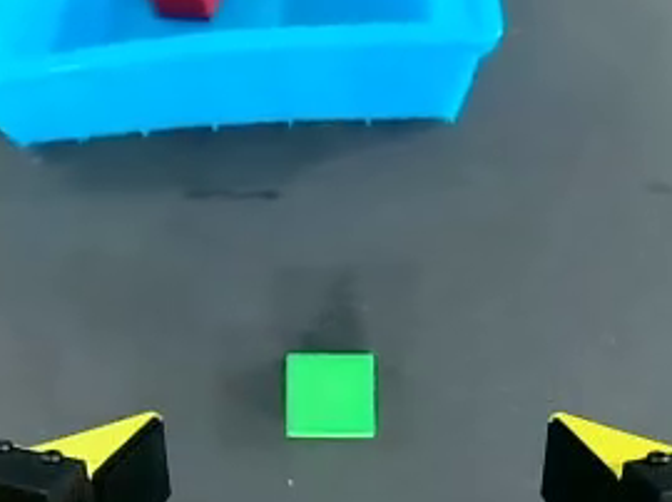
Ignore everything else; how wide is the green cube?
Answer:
Approximately 2.9 cm
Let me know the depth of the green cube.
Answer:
Approximately 17.0 cm
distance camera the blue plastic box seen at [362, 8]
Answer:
Approximately 24.0 cm
